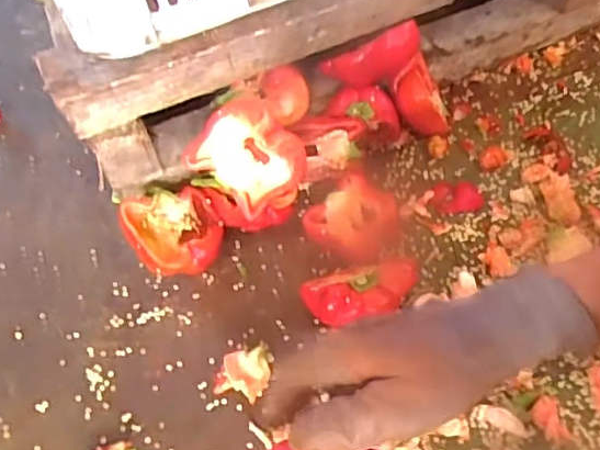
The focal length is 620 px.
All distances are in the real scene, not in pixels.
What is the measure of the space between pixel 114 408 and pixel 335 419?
11.43 inches

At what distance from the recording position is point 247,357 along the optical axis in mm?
519

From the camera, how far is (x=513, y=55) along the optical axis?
716 millimetres

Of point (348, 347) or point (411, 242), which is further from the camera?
point (411, 242)

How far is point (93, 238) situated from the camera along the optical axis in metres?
0.635

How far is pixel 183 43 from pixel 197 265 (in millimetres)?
192

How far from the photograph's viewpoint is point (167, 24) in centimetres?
53.7

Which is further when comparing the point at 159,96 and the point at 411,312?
the point at 159,96

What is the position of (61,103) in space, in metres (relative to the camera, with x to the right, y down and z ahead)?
(-0.192, -0.098, 0.525)

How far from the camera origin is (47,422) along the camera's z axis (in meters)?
0.533

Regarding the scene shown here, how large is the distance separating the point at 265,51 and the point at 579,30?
1.384 feet

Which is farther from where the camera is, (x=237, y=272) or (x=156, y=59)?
(x=237, y=272)

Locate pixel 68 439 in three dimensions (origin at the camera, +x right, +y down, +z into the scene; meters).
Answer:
(-0.185, 0.172, 0.522)

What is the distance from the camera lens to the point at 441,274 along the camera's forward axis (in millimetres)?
556

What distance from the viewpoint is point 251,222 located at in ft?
1.995

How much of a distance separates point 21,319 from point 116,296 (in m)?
0.086

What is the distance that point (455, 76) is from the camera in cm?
70.5

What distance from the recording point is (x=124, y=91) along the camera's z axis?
0.531 metres

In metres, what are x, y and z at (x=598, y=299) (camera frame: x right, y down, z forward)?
(0.144, 0.036, 0.290)

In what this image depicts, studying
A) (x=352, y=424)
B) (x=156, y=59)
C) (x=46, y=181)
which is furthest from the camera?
(x=46, y=181)

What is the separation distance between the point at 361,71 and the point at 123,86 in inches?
9.00

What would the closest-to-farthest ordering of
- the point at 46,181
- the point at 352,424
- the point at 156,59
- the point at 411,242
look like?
the point at 352,424 < the point at 156,59 < the point at 411,242 < the point at 46,181

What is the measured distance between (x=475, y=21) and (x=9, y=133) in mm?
546
